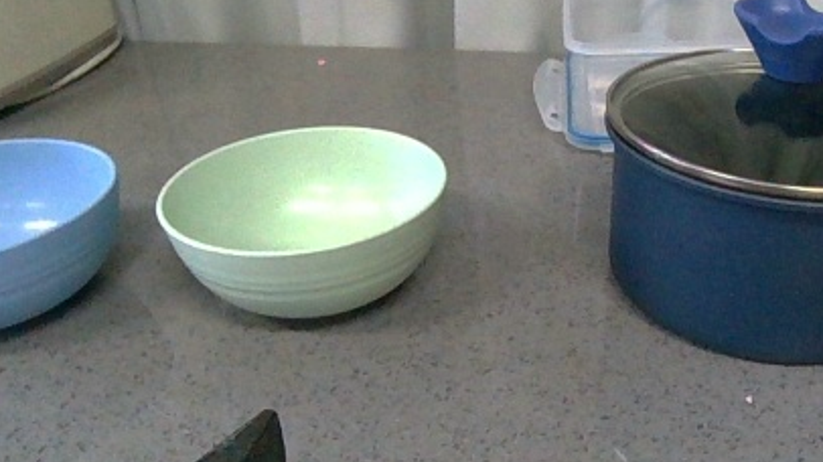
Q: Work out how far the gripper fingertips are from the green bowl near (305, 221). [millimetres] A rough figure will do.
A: 353 mm
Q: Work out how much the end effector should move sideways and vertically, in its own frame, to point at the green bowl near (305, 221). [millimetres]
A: 130 mm to the left, 130 mm down
